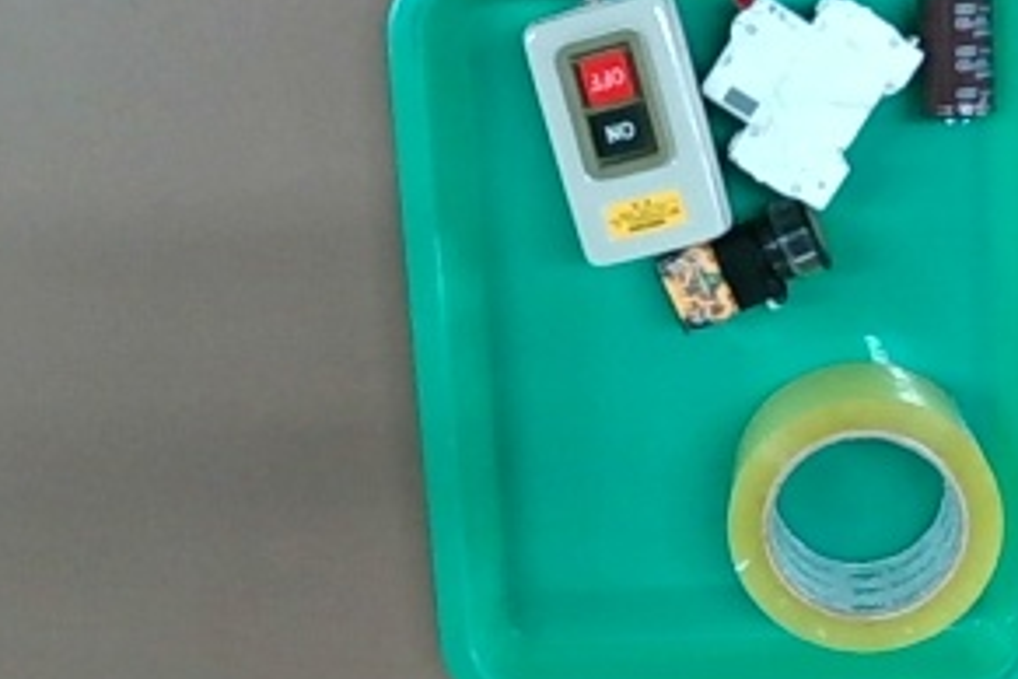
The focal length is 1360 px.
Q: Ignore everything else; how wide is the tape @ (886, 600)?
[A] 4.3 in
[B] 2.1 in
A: A
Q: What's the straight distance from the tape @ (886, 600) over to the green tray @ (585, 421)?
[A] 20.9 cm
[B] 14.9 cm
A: B
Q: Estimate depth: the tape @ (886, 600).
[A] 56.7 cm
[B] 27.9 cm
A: A
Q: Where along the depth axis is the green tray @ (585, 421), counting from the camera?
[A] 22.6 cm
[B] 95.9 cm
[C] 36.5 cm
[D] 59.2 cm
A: D
